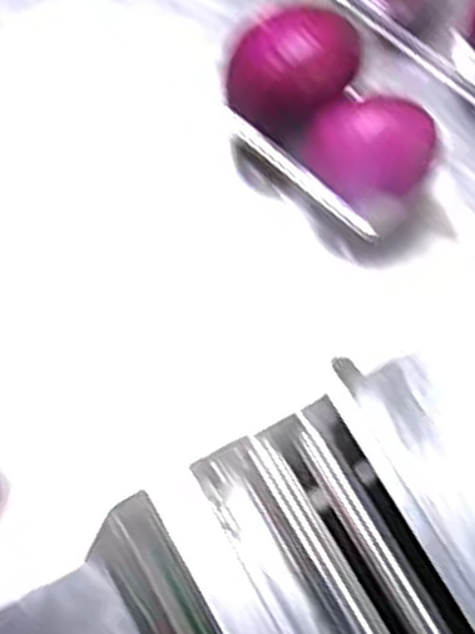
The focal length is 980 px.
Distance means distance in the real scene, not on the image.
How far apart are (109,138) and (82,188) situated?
4.2cm

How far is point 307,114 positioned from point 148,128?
5.10 inches

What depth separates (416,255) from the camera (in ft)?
2.049

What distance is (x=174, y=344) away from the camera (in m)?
0.623

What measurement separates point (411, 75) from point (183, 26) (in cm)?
17.2

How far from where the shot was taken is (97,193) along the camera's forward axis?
65.4 cm

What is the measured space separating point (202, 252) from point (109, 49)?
0.554ft

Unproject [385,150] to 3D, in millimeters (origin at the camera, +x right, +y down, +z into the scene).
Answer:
(86, -96, 572)

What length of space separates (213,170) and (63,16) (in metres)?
0.160

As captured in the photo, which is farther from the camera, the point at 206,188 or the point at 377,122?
the point at 206,188

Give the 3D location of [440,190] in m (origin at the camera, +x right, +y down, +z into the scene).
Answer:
(0.132, -0.081, 0.636)

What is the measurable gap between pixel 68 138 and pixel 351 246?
0.203m

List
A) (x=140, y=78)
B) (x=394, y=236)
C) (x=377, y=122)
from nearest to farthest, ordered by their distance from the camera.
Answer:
(x=377, y=122)
(x=394, y=236)
(x=140, y=78)

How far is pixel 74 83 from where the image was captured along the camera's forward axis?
0.691 meters

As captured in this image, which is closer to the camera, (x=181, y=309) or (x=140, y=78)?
(x=181, y=309)

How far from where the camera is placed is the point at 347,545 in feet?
1.269

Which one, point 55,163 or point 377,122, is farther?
point 55,163

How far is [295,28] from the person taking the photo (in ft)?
1.924

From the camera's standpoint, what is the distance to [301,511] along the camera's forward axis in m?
0.390

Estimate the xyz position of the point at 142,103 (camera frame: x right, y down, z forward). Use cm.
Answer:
(-6.5, -14.5, 68.8)

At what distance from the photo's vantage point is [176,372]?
0.616m

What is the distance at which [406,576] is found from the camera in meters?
0.381

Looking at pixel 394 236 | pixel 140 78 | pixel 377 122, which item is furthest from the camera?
pixel 140 78
